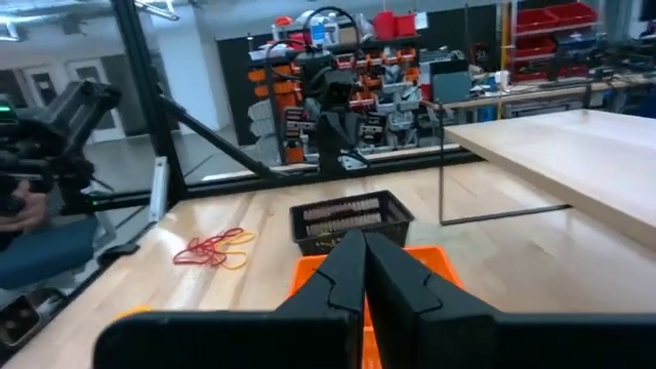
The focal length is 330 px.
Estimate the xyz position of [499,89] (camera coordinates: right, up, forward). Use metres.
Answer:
(1.202, 0.683, 2.325)

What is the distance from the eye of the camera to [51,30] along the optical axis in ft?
11.035

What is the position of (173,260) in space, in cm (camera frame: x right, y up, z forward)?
(-24.2, -11.6, 50.8)

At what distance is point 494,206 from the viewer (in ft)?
1.753

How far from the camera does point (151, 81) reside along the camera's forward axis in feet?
2.269

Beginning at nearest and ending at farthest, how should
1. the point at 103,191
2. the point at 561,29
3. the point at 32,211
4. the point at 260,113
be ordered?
the point at 32,211 < the point at 103,191 < the point at 260,113 < the point at 561,29

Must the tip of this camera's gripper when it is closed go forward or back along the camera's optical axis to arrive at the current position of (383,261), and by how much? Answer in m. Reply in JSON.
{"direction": "back", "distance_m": 0.029}

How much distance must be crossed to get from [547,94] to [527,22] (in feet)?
6.244

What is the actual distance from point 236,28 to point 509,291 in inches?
155.00

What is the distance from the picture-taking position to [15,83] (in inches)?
135.04

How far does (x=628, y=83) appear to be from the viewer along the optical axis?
2098 millimetres

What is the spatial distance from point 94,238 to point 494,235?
5.645 feet

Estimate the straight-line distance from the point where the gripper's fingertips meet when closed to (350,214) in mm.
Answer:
405

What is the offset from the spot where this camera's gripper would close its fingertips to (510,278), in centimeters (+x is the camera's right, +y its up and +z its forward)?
(19.0, -8.4, 25.5)

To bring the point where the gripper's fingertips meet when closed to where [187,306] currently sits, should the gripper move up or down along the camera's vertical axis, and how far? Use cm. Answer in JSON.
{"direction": "down", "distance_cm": 12.7}

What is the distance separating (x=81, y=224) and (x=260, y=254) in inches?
66.16

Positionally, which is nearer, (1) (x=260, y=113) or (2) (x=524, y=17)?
(1) (x=260, y=113)

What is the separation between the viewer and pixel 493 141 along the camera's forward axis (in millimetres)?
349

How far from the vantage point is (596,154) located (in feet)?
0.887

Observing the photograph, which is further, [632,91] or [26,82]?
[26,82]

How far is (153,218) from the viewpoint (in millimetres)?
675

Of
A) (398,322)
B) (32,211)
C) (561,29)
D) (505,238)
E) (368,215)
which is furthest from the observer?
(561,29)

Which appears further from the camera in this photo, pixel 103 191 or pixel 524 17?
pixel 524 17

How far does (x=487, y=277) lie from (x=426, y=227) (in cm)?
14.1

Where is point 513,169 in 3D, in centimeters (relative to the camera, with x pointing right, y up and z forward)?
(16.3, 1.5, 29.3)

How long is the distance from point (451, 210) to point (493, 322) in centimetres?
54.1

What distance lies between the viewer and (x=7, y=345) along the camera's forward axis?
0.351m
